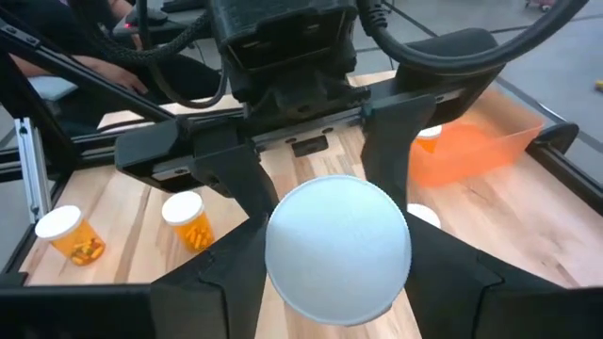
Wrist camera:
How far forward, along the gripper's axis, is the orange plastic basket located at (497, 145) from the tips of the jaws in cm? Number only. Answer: 29.7
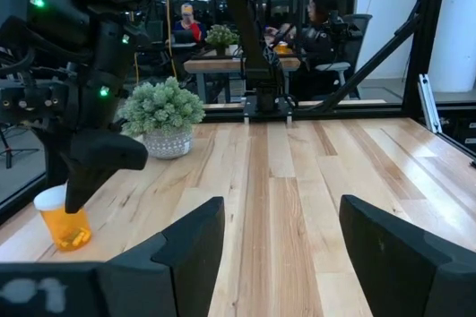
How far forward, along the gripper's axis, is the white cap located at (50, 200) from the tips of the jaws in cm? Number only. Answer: 18.8
